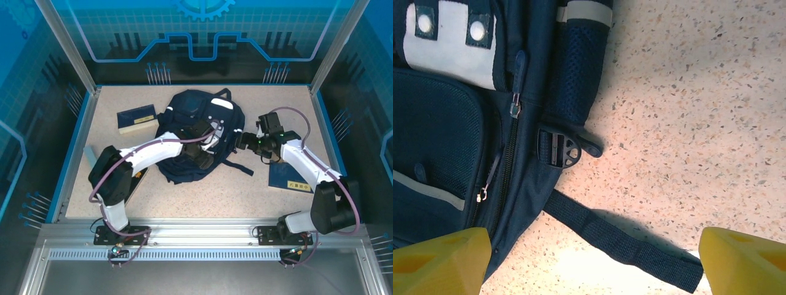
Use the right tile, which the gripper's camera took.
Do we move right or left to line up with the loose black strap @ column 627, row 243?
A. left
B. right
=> B
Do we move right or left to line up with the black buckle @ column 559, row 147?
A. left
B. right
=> A
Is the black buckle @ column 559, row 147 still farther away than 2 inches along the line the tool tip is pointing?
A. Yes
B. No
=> A
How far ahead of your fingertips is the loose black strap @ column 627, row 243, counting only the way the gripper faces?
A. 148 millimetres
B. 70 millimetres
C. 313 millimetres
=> B
